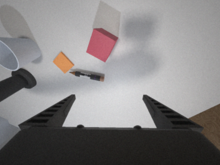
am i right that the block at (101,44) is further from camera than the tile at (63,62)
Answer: nope
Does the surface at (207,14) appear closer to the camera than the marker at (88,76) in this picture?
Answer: yep
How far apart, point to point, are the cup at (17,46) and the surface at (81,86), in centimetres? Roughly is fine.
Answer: Roughly 20 centimetres in a straight line.
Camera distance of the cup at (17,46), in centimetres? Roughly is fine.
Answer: I'd say 20 centimetres.
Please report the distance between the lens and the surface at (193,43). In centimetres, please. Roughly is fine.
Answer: I'd estimate 20 centimetres.
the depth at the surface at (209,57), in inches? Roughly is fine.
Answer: Maybe 8 inches.
